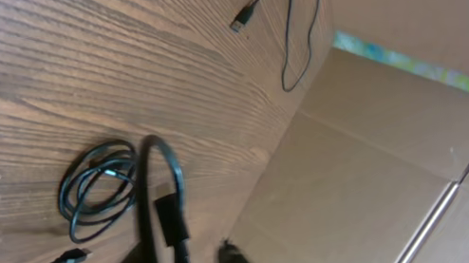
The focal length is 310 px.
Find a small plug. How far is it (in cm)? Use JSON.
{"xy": [242, 17], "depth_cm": 40.7}
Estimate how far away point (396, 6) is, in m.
0.593
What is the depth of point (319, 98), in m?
0.920
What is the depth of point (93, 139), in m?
0.305
